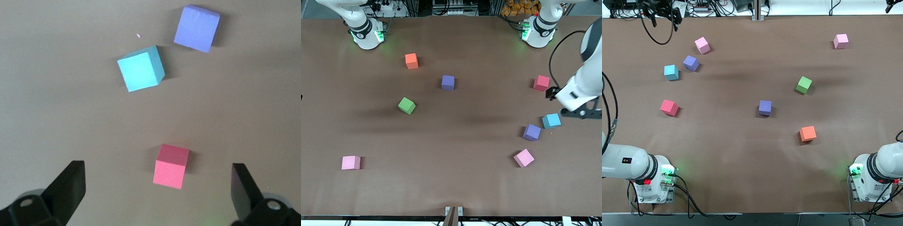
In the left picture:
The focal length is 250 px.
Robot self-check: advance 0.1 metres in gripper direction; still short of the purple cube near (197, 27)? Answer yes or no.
Yes

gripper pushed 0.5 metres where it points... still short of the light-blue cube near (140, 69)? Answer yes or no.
No

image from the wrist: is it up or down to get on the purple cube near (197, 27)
Up

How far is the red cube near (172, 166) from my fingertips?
0.353 metres

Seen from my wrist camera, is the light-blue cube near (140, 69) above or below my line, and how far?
Up 0.058 metres

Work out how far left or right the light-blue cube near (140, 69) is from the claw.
Left 0.049 metres

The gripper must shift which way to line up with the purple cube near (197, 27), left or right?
Right

